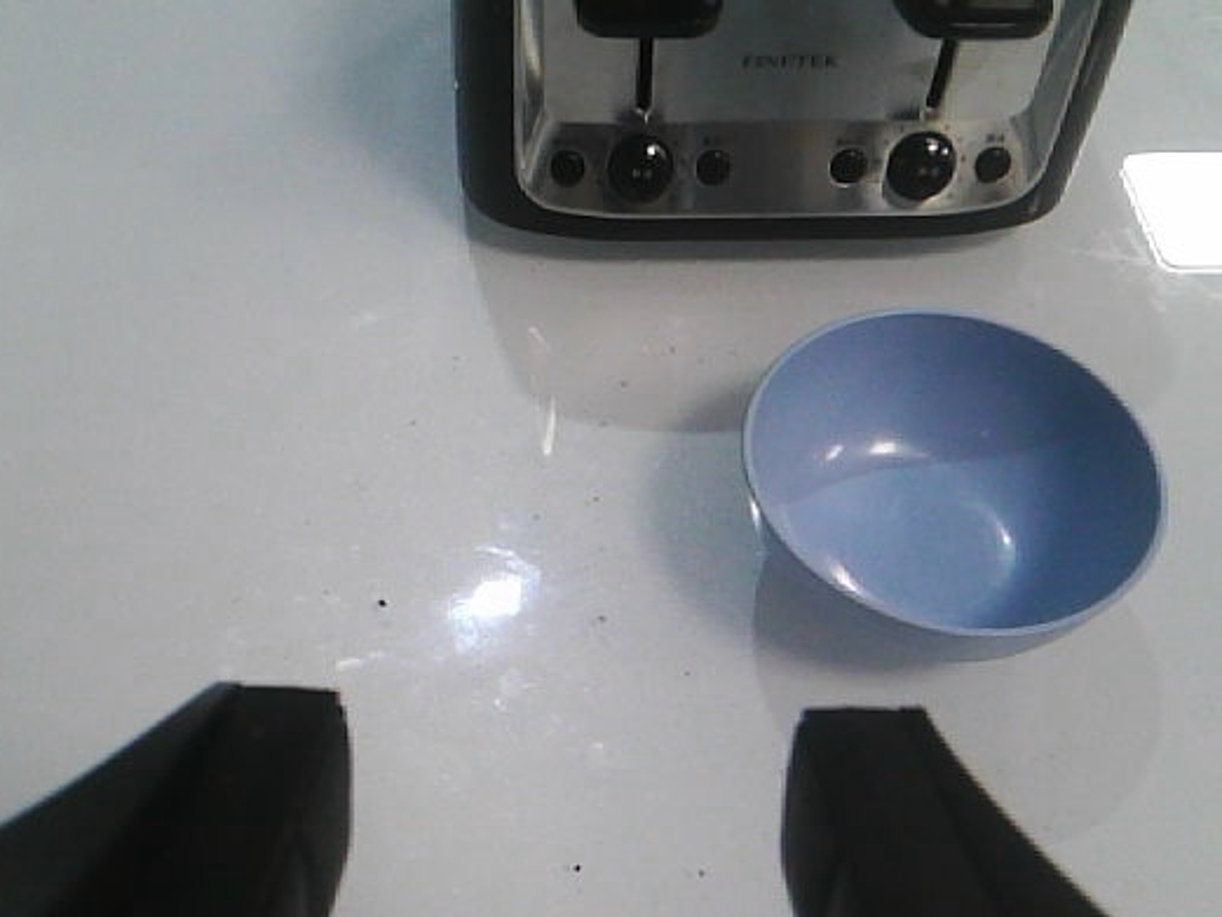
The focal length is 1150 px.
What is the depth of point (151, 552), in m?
0.422
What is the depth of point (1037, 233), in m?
0.524
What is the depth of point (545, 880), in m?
0.353
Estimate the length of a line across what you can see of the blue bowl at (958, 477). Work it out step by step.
True size ≈ 13.3 cm
Opposite edges: (747, 423), (1159, 526)
Size in pixels = √((1159 - 747)² + (526 - 423)²) = 425 px
